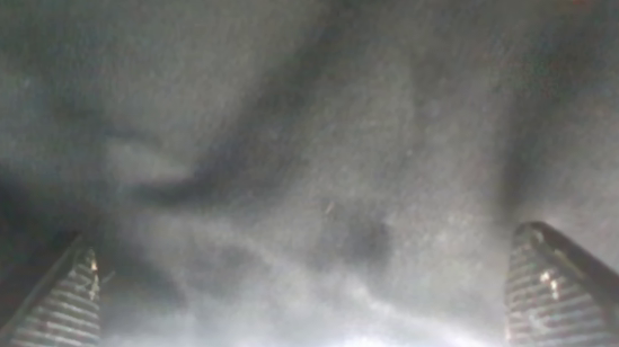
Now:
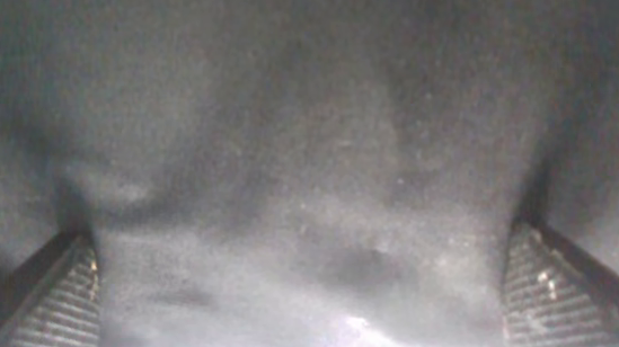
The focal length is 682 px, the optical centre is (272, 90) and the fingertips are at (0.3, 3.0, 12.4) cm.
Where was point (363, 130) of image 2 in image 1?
[387, 109]
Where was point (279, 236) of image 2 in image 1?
[306, 215]
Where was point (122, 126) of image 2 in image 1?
[175, 113]
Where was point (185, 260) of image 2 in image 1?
[220, 242]
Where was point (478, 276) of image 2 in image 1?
[474, 253]
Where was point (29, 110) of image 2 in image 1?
[96, 96]
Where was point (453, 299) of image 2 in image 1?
[450, 272]
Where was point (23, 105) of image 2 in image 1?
[90, 91]
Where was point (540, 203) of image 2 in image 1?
[535, 189]
